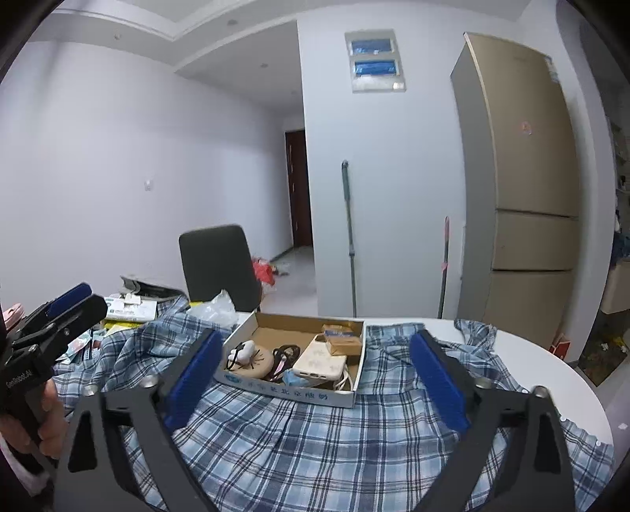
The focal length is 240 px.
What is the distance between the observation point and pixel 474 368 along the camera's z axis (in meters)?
0.27

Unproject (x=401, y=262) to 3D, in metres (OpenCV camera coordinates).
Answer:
(0.530, -0.006, 1.395)

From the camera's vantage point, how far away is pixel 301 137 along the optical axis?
12.754ft

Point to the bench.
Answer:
[551,362]

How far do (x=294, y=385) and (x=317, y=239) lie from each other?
1.24 meters

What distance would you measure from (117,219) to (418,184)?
2.01m

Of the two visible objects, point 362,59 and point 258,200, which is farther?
point 258,200

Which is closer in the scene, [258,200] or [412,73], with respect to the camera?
[412,73]

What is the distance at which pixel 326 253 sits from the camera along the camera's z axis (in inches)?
60.13

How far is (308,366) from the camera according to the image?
0.34 metres

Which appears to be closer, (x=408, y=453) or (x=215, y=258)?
(x=408, y=453)

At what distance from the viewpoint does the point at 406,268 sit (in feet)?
4.58

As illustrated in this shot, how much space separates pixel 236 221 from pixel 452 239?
2348 mm

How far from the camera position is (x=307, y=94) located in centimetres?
126.2

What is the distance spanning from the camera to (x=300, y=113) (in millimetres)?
3704

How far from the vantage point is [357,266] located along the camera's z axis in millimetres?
1487

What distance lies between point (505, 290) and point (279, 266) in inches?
113.97

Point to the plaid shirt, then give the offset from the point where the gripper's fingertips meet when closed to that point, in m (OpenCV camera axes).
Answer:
(334, 444), offset (0.025, 0.190, 0.110)

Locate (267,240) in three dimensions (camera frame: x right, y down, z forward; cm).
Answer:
(-69.3, -33.5, 353.8)
